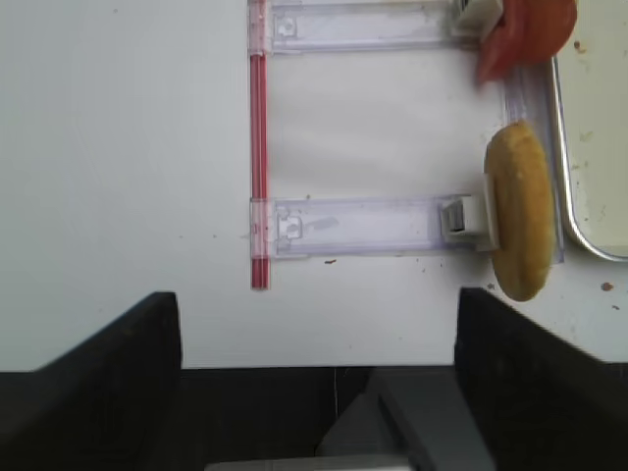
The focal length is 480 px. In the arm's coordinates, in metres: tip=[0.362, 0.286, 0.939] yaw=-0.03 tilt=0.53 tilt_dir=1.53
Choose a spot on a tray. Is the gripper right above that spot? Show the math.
Tray: pixel (589, 147)
Spot straight below the gripper: (312, 302)
Gap right in the picture ≈ 0.177 m
Gap up in the picture ≈ 0.096 m
Picture right, in the arm's axes = (cos(yaw), sin(yaw)) = (cos(-0.03), sin(-0.03)) = (1.000, -0.030)
Picture up, in the arm's axes = (-sin(yaw), cos(yaw)) = (0.030, 1.000)
Move = gap right × picture right + gap up × picture up = 0.177 × (1.000, -0.030) + 0.096 × (0.030, 1.000) = (0.180, 0.091) m
New position = tip + move = (0.362, 0.286) + (0.180, 0.091) = (0.542, 0.377) m
Length of the move = √(0.180² + 0.091²) = 0.202 m
Lined up (within 0.02 m)? 0.202 ≥ 0.02, so no
